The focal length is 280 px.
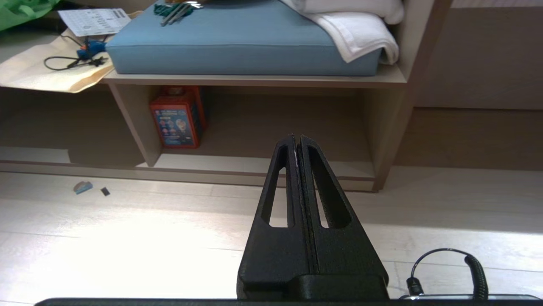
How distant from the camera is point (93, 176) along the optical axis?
1.044 metres

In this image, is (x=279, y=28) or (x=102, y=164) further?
(x=102, y=164)

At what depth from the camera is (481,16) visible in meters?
1.024

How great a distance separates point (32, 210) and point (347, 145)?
114.3 centimetres

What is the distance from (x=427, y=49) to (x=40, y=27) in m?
1.308

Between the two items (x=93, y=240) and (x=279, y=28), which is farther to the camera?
(x=93, y=240)

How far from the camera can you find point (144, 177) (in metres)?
1.026

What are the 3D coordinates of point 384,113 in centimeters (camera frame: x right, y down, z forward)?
(34.0, -12.7, 84.4)

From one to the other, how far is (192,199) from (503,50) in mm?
1339

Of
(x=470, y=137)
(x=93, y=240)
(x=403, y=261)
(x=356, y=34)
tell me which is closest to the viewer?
(x=356, y=34)

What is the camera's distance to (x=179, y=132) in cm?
100.0

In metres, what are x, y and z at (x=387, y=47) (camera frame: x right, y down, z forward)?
(0.274, -0.259, 0.662)

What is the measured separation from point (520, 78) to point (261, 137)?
3.696 feet

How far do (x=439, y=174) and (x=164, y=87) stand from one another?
105.9cm

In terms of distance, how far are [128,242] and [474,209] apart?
44.29 inches

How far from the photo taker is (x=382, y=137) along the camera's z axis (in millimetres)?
855

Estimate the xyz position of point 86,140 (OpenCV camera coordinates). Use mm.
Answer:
(-753, -57, 1101)

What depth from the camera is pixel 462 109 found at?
4.240 feet

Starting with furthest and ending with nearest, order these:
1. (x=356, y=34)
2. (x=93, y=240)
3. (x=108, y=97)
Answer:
(x=108, y=97), (x=93, y=240), (x=356, y=34)

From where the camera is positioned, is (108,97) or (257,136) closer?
(257,136)

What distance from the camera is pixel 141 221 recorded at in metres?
0.910

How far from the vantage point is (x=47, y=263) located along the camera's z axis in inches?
31.93

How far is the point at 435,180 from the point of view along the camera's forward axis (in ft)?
3.283
